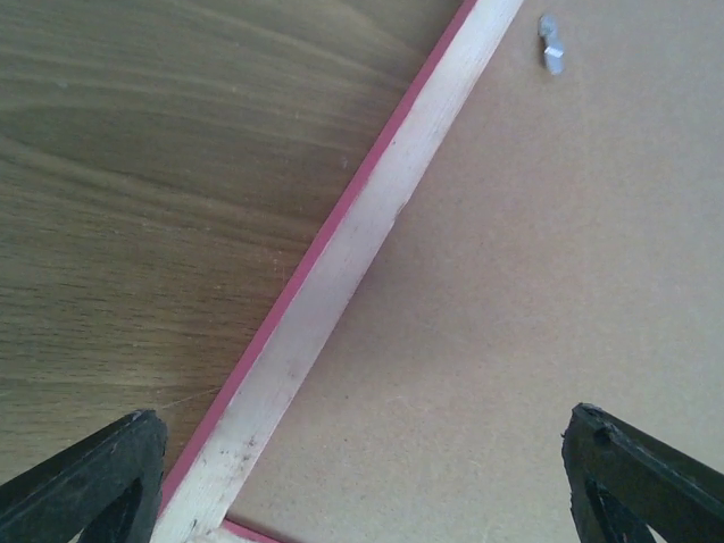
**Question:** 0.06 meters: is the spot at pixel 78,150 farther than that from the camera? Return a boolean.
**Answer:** True

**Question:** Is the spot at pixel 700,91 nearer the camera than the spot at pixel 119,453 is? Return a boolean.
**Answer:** False

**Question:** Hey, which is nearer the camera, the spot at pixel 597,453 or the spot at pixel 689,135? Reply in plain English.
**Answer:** Of the two, the spot at pixel 597,453 and the spot at pixel 689,135, the one nearest the camera is the spot at pixel 597,453.

